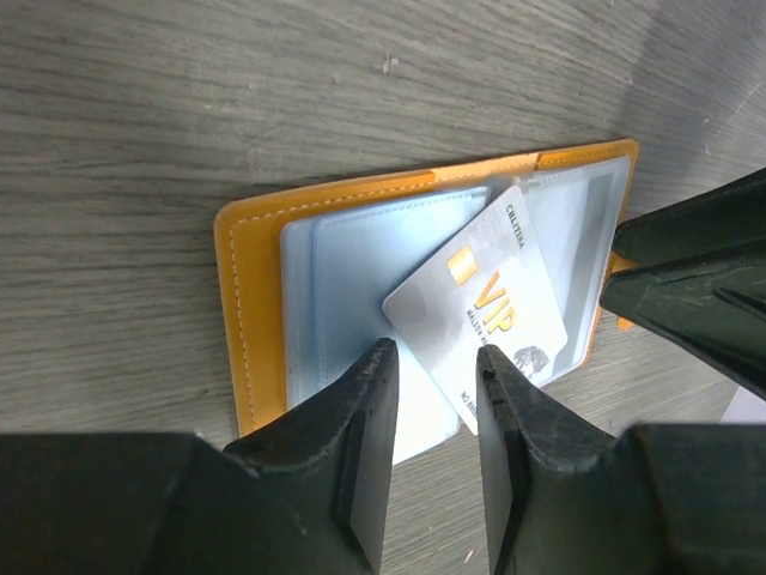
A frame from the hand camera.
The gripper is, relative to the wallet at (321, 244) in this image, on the right.
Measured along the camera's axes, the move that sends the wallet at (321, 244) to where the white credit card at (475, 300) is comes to 3.9 cm to the right, 1.4 cm down and 4.1 cm forward.
